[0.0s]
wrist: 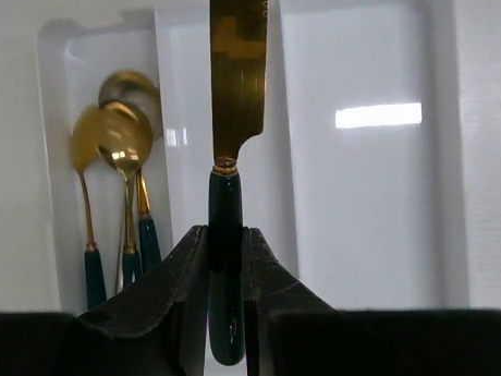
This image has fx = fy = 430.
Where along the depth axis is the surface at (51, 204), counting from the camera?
287 millimetres
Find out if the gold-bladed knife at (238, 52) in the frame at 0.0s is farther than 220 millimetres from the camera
no
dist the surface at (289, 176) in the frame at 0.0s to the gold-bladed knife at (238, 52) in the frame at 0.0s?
185 millimetres
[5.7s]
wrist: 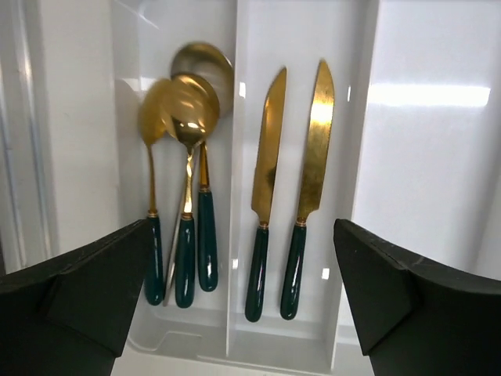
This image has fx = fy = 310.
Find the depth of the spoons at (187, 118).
210 millimetres
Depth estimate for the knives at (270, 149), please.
224 millimetres
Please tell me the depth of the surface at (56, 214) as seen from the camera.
272 millimetres
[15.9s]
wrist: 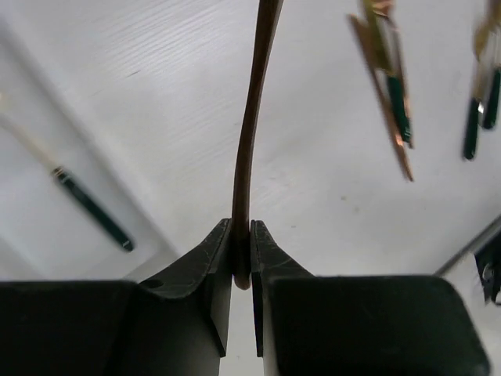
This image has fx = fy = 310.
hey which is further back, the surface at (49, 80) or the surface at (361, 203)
the surface at (361, 203)
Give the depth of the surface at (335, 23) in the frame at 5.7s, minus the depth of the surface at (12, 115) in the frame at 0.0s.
-114 millimetres
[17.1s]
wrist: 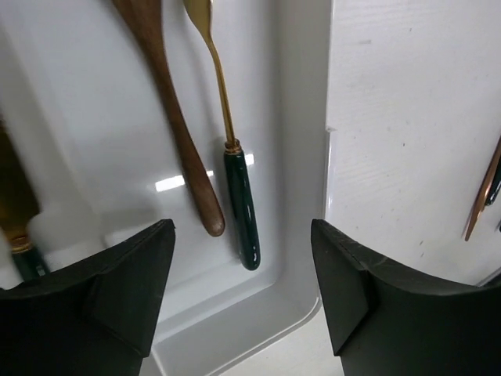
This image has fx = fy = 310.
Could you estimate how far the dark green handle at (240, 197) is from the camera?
162 millimetres
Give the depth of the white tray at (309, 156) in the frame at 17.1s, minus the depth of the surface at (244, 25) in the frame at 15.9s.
-113 millimetres
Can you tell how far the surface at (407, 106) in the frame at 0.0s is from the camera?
292 millimetres
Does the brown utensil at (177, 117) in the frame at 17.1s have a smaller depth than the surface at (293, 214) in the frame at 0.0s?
yes
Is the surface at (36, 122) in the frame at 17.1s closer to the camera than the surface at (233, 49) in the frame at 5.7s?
yes
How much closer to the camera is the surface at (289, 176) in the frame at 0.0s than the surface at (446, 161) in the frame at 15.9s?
115 millimetres
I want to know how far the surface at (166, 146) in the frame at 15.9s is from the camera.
267 millimetres
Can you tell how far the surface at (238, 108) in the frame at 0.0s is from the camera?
126 millimetres
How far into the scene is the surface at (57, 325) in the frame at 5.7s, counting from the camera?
80 millimetres
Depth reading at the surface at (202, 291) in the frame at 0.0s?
119 millimetres
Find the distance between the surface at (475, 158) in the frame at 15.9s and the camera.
438 millimetres
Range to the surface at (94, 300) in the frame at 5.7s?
98 millimetres
